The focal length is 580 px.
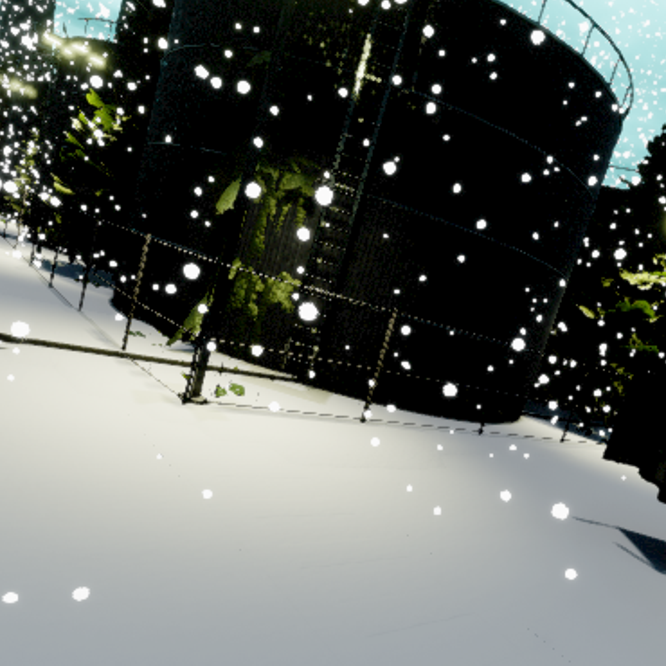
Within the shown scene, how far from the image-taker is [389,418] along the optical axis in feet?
55.2

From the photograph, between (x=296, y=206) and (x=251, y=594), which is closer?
(x=251, y=594)

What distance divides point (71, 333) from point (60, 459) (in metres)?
7.84

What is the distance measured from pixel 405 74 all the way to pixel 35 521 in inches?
602

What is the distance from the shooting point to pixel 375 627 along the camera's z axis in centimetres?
616

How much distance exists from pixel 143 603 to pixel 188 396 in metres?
7.52

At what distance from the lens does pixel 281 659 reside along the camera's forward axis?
5284mm

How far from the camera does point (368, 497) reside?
1020 cm

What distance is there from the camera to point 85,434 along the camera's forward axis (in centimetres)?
979

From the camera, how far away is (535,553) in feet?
31.3

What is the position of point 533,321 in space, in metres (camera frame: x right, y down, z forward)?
(7.49, -0.35, 20.88)

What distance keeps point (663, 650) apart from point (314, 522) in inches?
209

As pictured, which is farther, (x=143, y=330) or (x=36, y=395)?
(x=143, y=330)

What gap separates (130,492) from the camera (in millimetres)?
8083

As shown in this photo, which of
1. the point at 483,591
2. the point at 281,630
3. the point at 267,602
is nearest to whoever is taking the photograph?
the point at 281,630

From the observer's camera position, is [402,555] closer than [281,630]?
No

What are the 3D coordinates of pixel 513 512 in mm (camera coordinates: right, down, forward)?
(3848, 3828, 11524)

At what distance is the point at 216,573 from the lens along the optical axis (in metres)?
6.54

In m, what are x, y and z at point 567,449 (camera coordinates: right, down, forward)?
(8.76, 4.37, 20.26)

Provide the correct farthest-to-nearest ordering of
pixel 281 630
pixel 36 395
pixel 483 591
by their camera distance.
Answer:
1. pixel 36 395
2. pixel 483 591
3. pixel 281 630

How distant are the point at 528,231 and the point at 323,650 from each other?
16.6 meters

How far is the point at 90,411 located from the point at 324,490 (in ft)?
15.0

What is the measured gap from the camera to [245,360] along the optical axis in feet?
60.6
